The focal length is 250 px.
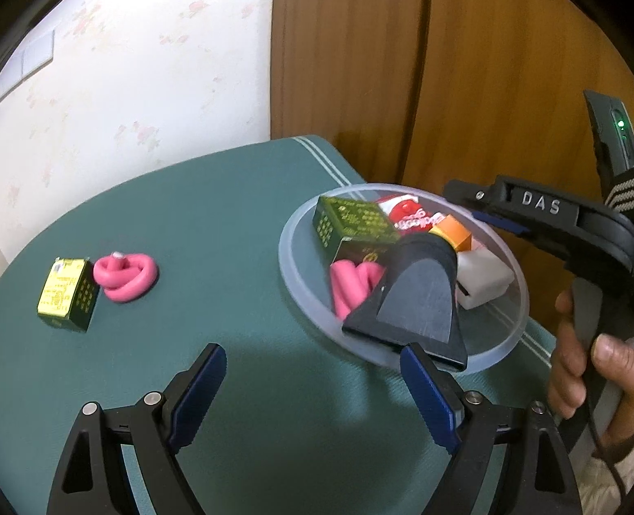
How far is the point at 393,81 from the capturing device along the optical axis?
257 millimetres

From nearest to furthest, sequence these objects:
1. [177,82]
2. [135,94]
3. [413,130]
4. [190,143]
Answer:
1. [413,130]
2. [135,94]
3. [177,82]
4. [190,143]

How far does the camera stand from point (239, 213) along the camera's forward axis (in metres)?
0.259

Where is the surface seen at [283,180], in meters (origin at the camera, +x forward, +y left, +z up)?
(0.299, 0.041, 0.095)

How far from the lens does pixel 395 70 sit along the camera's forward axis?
0.804 ft

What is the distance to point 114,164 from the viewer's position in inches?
15.69

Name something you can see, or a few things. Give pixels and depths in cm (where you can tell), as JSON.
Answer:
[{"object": "green desk", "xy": [215, 218], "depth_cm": 25.1}, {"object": "yellow-green box", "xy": [66, 294]}, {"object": "pink coil", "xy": [126, 275], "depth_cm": 17.5}]

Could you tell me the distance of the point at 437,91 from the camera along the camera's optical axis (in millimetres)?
216

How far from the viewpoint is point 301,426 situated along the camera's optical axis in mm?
130

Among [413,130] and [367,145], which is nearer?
[413,130]

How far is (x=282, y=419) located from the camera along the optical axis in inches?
5.24

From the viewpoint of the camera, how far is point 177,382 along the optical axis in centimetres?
7.1

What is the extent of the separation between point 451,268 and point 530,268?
0.562 ft

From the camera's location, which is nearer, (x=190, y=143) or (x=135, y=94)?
(x=135, y=94)

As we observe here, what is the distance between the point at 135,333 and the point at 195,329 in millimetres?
59

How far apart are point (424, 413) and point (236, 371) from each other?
12.7 cm

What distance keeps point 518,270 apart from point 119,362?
0.359 metres

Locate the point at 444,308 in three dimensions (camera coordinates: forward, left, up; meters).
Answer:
(0.114, -0.065, -0.025)
